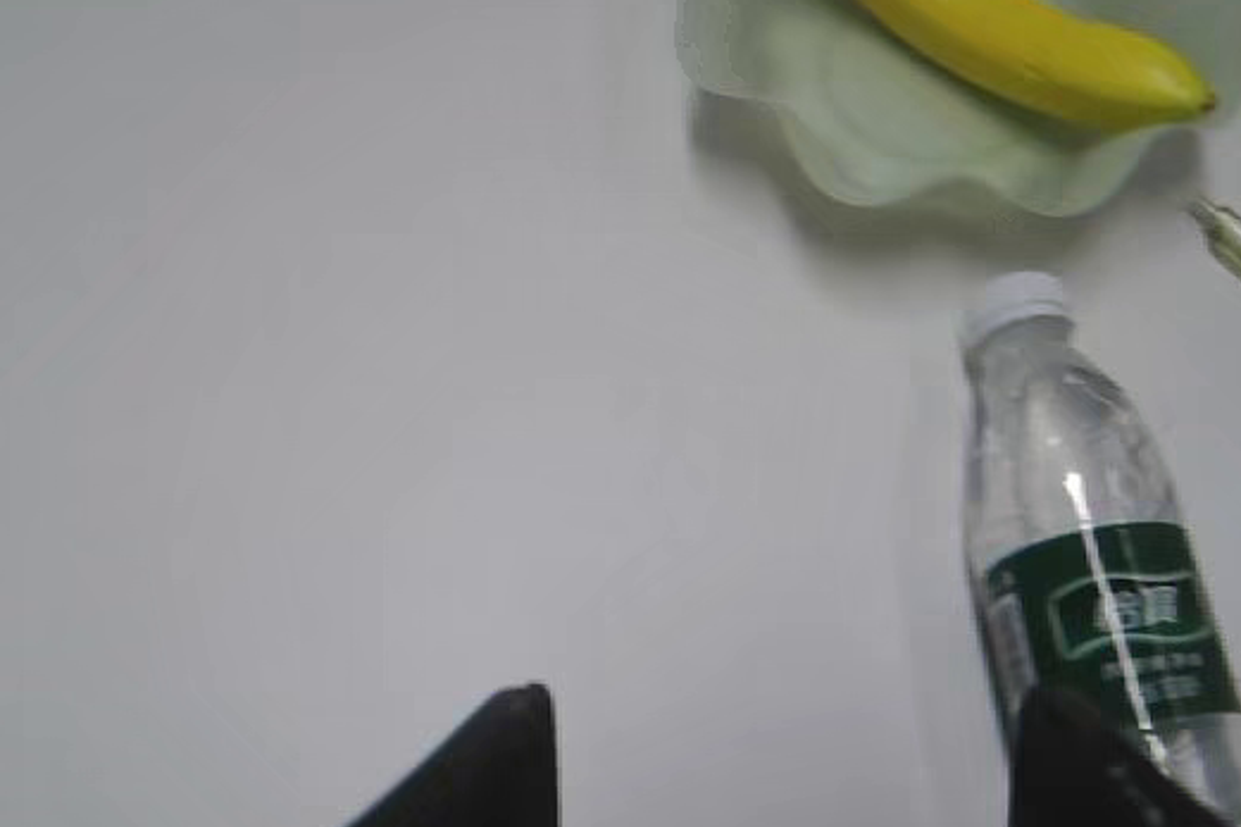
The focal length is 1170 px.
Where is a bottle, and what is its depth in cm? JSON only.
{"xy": [1087, 582], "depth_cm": 30.9}
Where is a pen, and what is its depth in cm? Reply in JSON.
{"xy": [1237, 244], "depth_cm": 42.3}
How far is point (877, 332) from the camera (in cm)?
40.1
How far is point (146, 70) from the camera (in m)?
0.430
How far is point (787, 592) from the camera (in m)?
0.355
